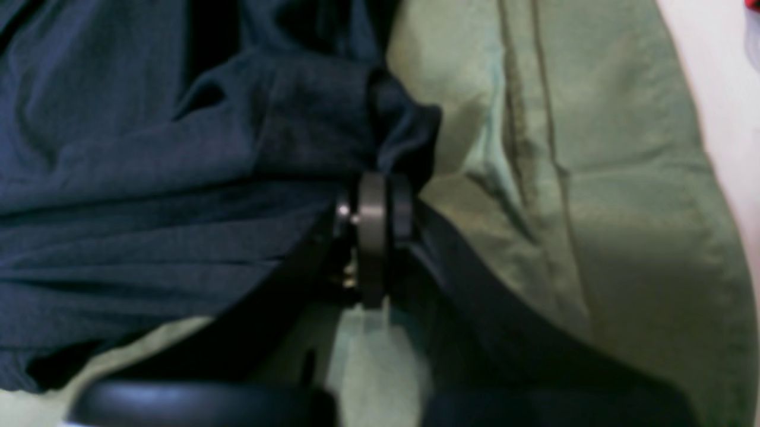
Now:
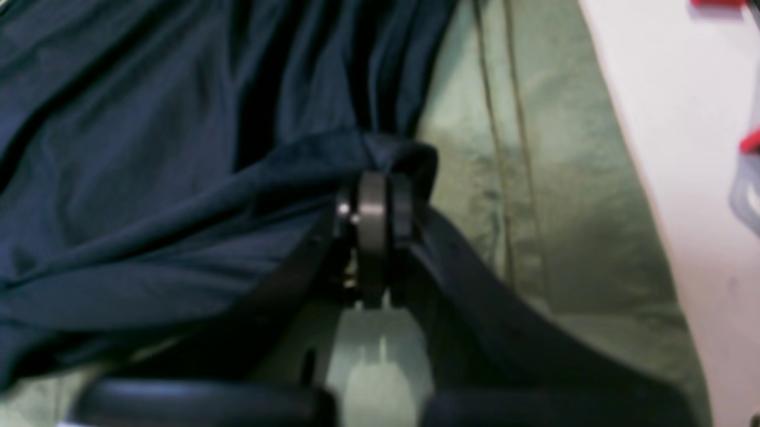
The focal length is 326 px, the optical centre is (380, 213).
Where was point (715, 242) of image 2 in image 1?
[753, 98]
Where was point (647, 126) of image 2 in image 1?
out of view
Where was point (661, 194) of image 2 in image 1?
[692, 46]
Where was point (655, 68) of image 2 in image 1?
out of view
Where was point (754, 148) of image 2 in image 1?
out of view
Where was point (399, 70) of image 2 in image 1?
out of view
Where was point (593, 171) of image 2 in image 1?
[612, 22]
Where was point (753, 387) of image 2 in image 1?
out of view
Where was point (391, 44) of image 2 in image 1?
out of view
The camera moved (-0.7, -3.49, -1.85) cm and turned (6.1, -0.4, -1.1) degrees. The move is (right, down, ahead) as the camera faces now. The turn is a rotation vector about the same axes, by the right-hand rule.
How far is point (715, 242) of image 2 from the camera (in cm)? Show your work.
Same point in image 1: (753, 98)
Lens distortion: too large to triangulate
Depth by eye: about 12.4 cm
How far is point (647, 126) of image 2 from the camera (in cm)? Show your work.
Same point in image 1: out of view, so can't triangulate
Depth by eye: about 13.6 cm
